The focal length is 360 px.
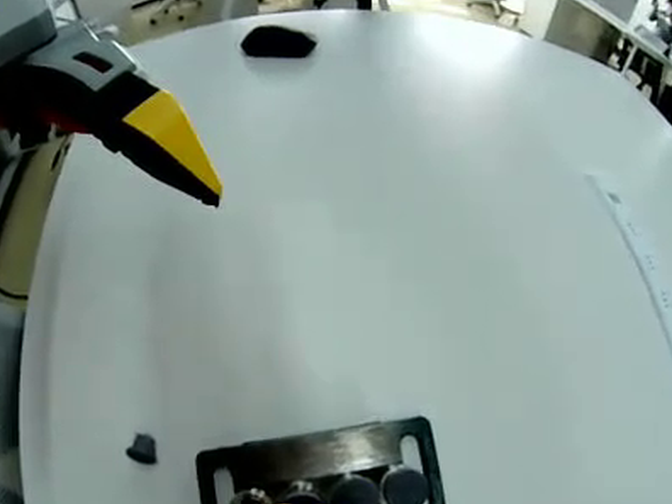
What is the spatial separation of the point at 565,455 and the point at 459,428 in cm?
9.1

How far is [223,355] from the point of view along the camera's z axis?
8.18 inches

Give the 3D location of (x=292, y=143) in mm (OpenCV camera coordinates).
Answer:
(-37, -101, 319)

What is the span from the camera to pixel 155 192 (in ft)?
0.926

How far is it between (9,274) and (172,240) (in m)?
1.371

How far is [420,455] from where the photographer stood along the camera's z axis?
18.0 centimetres

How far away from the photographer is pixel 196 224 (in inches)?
10.35

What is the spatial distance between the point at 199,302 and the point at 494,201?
256 millimetres

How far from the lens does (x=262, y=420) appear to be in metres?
0.188

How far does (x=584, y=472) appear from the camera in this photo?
0.577ft

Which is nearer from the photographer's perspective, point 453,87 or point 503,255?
point 503,255

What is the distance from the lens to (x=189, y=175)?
0.131 meters

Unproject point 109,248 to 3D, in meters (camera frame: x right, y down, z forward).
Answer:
(-0.179, -0.011, 0.249)

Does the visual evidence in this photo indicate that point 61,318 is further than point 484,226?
No

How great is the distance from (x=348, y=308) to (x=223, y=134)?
0.212 meters

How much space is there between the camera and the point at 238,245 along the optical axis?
9.99 inches
